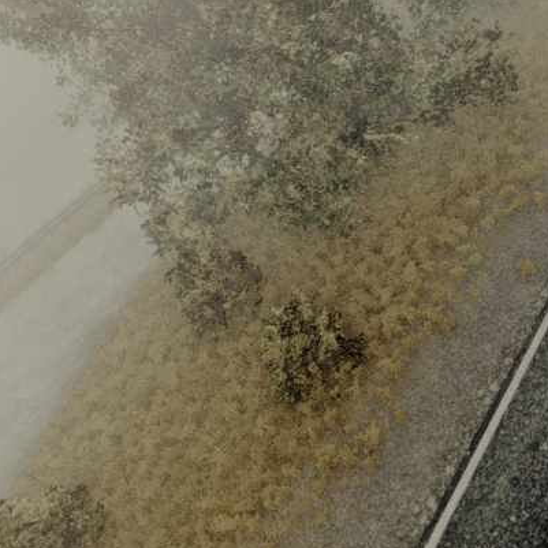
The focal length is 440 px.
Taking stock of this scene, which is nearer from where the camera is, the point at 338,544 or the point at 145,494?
the point at 338,544

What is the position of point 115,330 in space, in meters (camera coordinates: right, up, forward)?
(-6.71, -2.42, 19.16)

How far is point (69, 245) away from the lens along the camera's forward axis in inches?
1173

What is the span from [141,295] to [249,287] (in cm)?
713

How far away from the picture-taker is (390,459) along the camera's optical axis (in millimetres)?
9871

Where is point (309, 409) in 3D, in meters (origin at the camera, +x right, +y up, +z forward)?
(0.97, -3.60, 11.52)

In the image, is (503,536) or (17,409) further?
(17,409)

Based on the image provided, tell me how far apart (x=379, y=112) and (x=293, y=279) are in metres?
6.21

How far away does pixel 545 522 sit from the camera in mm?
7489

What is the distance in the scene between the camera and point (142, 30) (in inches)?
537

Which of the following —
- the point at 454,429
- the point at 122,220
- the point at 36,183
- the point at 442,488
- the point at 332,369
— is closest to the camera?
the point at 442,488

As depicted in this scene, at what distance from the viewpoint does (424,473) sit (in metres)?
9.30

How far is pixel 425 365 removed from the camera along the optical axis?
11.0 metres

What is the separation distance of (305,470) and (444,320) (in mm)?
5251

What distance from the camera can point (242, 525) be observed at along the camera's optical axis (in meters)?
10.5

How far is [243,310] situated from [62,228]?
2054 cm

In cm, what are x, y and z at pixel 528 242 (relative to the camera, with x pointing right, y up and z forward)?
(730, 89, 1208)

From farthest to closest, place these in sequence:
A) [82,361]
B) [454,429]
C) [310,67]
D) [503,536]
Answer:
[82,361]
[310,67]
[454,429]
[503,536]

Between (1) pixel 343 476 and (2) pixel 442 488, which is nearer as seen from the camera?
(2) pixel 442 488

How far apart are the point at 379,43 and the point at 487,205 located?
240 inches

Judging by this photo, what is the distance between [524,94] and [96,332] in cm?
2079

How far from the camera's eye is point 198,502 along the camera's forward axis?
37.8 feet
